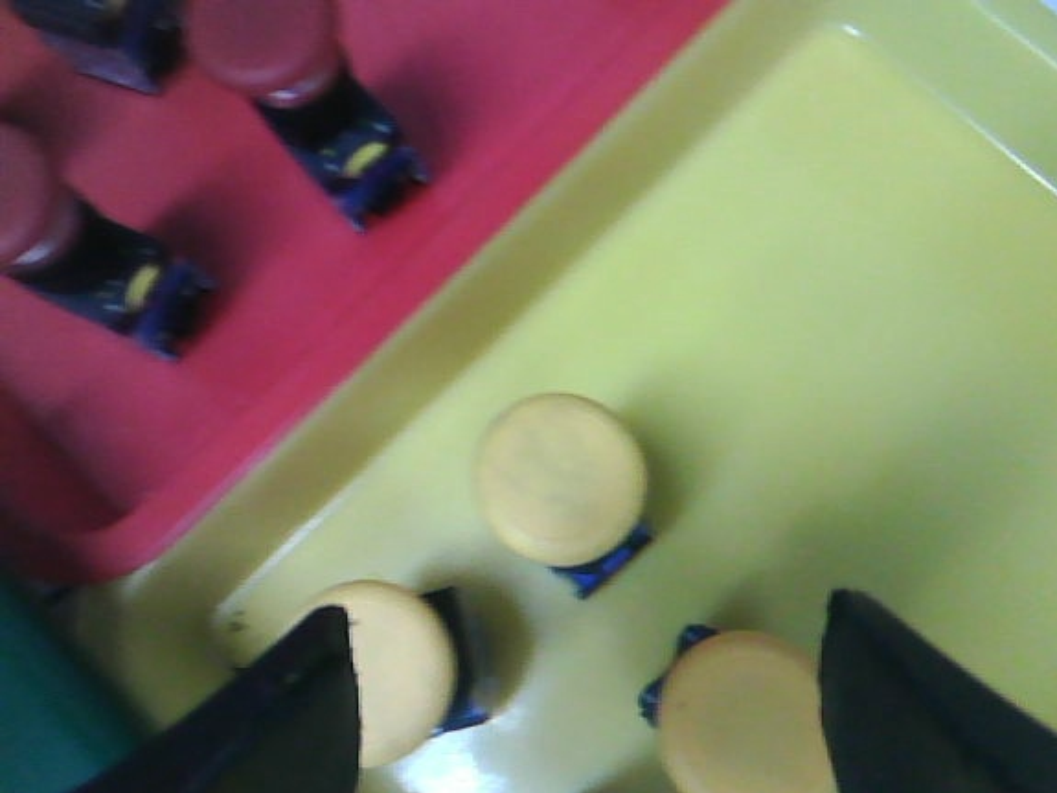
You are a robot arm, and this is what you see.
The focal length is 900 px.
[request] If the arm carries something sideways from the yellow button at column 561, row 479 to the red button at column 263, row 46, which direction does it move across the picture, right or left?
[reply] left
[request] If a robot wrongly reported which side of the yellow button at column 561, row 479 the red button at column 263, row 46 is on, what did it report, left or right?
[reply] right
